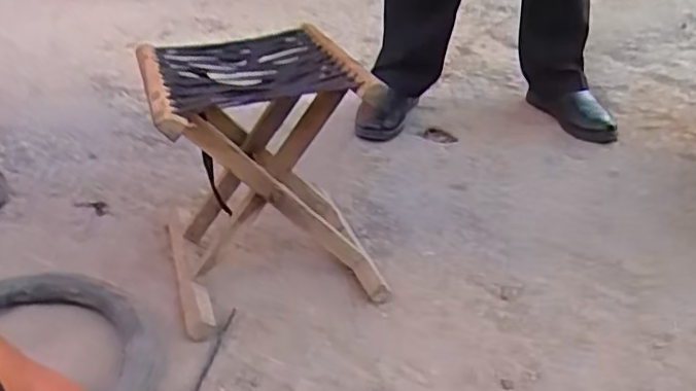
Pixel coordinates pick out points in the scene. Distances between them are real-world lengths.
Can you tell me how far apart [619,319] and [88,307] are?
0.696m

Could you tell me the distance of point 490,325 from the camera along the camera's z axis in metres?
0.843

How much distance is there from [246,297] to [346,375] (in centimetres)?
17.8

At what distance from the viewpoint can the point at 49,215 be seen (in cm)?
112.5

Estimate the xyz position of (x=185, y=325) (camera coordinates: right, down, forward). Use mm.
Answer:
(-203, 163, 815)

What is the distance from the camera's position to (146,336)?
0.768 m

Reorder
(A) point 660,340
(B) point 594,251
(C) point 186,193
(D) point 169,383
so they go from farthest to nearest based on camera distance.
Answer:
(C) point 186,193 > (B) point 594,251 > (A) point 660,340 > (D) point 169,383

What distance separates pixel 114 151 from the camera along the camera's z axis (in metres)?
1.307

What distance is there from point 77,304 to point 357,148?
659 mm

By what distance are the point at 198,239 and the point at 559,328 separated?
0.526m

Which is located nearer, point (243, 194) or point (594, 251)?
point (243, 194)

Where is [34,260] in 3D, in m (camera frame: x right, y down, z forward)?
(-0.491, 0.102, 1.022)

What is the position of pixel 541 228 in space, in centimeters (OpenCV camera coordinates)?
(32.2, 5.6, 109.0)

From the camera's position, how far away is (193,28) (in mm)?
2058

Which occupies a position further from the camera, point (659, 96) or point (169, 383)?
point (659, 96)

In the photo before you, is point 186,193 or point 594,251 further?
point 186,193

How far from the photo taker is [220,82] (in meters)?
0.877

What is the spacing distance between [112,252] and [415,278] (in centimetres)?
46.9

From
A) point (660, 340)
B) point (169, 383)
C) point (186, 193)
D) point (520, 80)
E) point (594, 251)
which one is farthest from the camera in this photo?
point (520, 80)

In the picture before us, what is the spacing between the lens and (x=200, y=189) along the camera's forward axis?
113.3 centimetres

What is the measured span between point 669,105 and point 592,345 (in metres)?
1.119

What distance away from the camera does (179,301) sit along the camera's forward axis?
33.41 inches

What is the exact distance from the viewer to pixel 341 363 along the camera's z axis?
777 millimetres
